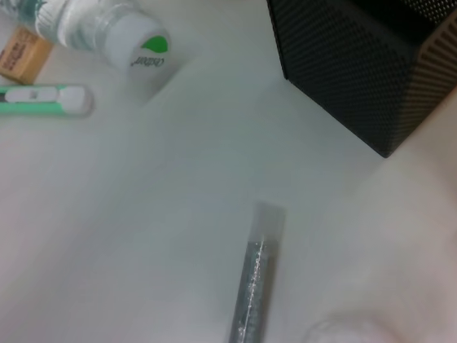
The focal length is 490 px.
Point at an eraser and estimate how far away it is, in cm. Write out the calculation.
Location: (16, 53)
Opposite edges: (5, 47), (40, 68)
Apparent size = √((40 - 5)² + (68 - 47)²) = 41 px
True size ≈ 2.6 cm
Depth = focal length · true size / apparent size = 490 · 2.6 / 41 = 31.1 cm
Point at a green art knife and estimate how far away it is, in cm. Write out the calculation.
Location: (36, 98)
Opposite edges: (36, 85), (36, 114)
Apparent size = 114 - 85 = 29 px
True size ≈ 1.6 cm
Depth = focal length · true size / apparent size = 490 · 1.6 / 29 = 27.0 cm
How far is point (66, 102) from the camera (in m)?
0.287
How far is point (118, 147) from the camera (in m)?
0.273
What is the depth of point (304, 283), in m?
0.232
